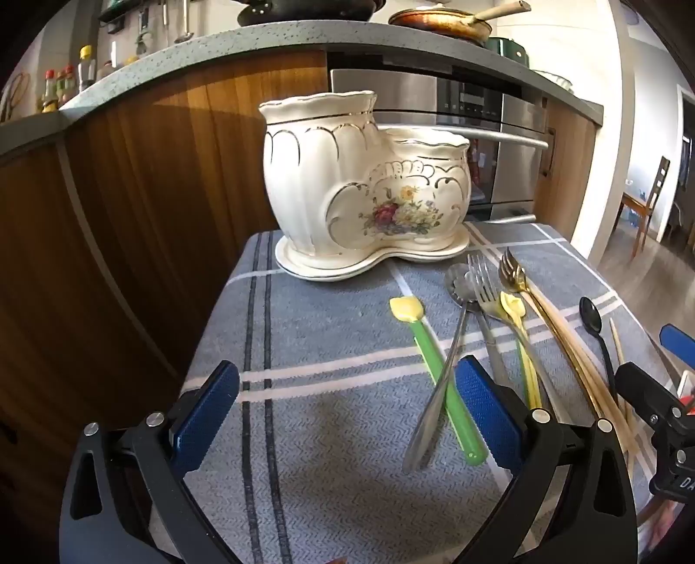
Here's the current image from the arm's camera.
sensor-to-spot at pixel x=539, y=470 distance (meters) = 0.041
the spot at pixel x=306, y=215/the spot at pixel x=469, y=99 farther from lens = spot at pixel x=469, y=99
viewer distance to the spot at pixel x=300, y=214 (meters) = 0.178
more distant of the spot at pixel x=534, y=162 / the spot at pixel x=253, y=404 = spot at pixel x=534, y=162
the spot at pixel x=402, y=192 camera range (meters) = 0.187
real distance the spot at pixel x=534, y=162 to the spot at pixel x=469, y=99 (meters) = 0.303
spatial distance the spot at pixel x=253, y=404 to the spot at pixel x=300, y=214 (meters) = 0.129
